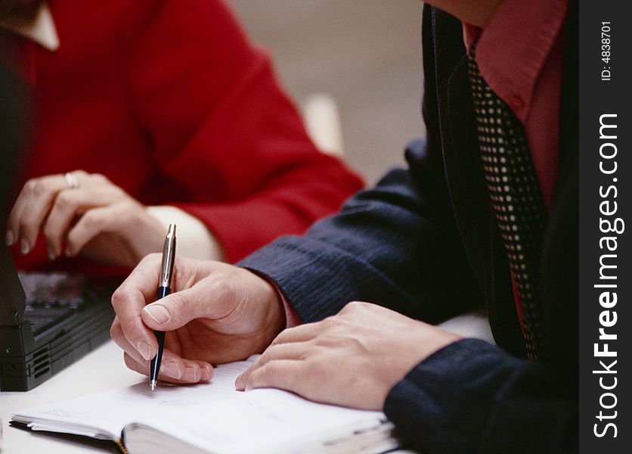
**If you measured the ballpoint pen at pixel [162, 293] with a tape, what would you get along its longest side?**
132 millimetres

**Planning a pinch grasp on the ballpoint pen at pixel [162, 293]: how wide is it?**
10 millimetres

**What's the distance from my viewpoint to the ballpoint pen at pixel [162, 293]?**
859 millimetres

